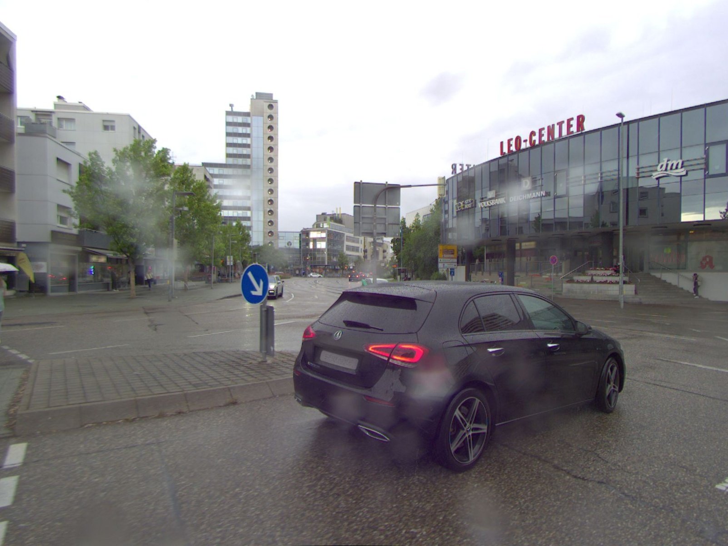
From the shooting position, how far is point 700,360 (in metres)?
8.78

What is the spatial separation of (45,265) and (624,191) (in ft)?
123

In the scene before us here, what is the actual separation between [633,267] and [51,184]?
143 feet

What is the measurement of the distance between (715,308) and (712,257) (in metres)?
8.27

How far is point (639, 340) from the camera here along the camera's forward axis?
11537 millimetres

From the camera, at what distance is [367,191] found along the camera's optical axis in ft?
69.2

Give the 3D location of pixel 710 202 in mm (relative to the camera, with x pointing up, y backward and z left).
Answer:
(4174, -28211, -21352)

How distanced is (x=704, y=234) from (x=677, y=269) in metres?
2.89

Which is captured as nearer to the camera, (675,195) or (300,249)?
(300,249)

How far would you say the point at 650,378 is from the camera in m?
6.97

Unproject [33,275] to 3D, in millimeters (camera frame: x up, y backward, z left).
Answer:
(-127, -25815, 19435)

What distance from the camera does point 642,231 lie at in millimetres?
35463

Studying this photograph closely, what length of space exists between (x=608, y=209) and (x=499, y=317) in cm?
7185

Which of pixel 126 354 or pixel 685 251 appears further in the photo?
pixel 685 251

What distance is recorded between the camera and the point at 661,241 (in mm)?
34515

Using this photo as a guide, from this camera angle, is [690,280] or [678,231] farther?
[678,231]

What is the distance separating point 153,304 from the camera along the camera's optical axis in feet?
64.5

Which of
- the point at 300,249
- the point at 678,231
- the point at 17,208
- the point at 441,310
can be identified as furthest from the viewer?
the point at 678,231

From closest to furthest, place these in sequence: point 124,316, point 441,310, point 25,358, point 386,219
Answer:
1. point 441,310
2. point 25,358
3. point 124,316
4. point 386,219

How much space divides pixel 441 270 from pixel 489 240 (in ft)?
33.8

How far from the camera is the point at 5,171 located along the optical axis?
24671 millimetres

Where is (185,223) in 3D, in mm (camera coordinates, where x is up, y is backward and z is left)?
(4486, -41496, 16679)

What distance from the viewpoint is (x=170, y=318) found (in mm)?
13580
